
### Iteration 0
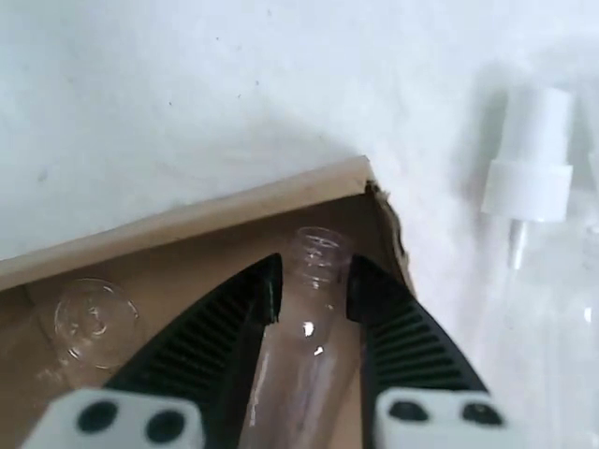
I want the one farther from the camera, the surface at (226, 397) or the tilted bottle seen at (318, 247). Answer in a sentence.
The tilted bottle seen at (318, 247) is deeper.
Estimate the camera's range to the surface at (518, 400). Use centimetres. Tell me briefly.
Roughly 17 cm.
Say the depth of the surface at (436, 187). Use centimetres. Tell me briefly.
15 cm.

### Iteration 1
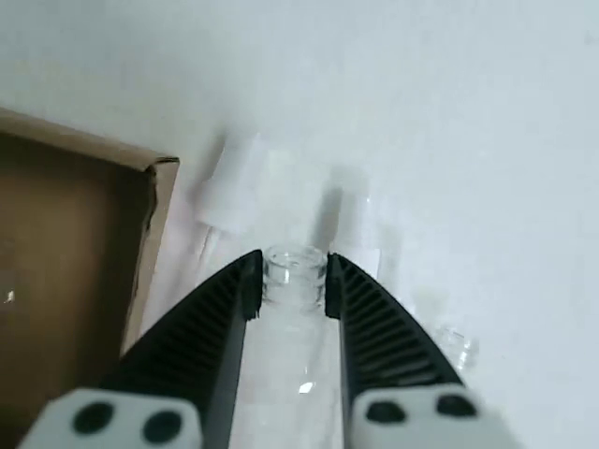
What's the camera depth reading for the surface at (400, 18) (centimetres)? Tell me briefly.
Around 18 cm.

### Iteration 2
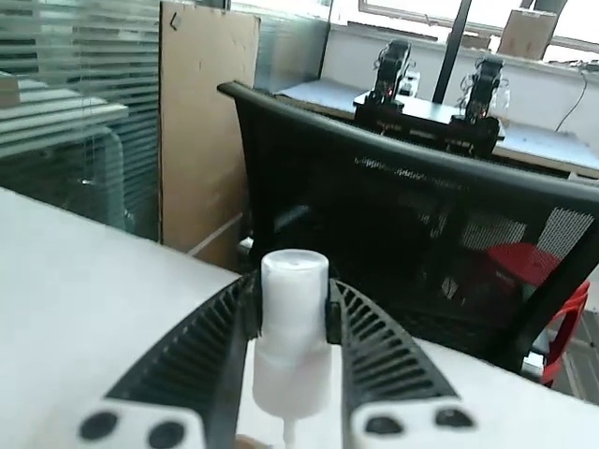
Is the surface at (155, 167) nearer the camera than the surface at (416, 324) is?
No.
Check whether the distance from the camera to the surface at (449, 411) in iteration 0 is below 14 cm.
Yes.
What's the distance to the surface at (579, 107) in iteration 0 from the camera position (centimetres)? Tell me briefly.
Roughly 14 cm.
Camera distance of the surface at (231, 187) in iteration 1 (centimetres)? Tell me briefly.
Depth: 18 cm.
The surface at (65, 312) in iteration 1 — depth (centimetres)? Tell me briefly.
18 cm.
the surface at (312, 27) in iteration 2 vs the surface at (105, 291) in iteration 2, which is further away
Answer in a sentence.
The surface at (312, 27) in iteration 2 is further away.
